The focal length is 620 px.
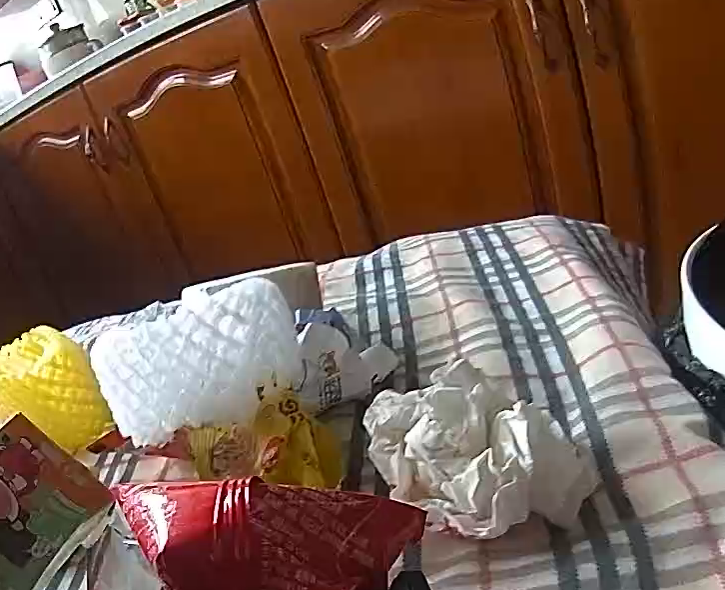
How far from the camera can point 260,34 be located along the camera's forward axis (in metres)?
0.88

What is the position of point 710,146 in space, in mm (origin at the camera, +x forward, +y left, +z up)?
(697, -453, 214)

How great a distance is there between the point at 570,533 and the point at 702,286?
6.31 inches

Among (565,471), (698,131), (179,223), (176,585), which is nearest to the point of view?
(176,585)

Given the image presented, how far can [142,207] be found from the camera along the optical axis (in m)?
1.17

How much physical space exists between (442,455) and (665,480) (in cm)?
8.0

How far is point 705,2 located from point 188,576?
806 millimetres

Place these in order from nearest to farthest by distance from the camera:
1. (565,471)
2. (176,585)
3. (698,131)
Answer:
1. (176,585)
2. (565,471)
3. (698,131)

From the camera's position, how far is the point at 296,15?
0.84m

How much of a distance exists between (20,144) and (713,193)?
1.33 metres

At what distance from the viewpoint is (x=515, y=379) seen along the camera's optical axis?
263mm

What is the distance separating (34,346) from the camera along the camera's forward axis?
34.5 cm

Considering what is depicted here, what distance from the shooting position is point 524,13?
718mm

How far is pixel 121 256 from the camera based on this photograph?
1.26 meters

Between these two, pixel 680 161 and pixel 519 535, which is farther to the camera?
pixel 680 161

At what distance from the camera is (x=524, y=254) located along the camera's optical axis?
373 millimetres

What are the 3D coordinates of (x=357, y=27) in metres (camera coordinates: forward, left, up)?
(0.819, -0.002, 0.383)

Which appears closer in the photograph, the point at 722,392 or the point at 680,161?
the point at 722,392

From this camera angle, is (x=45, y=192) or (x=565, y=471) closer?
(x=565, y=471)

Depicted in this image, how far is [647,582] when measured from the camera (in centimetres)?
15.2

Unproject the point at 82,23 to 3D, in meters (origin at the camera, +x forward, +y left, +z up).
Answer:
(1.580, 0.787, 0.855)

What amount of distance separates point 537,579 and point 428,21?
76.4 centimetres

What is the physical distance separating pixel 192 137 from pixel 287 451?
3.005 feet
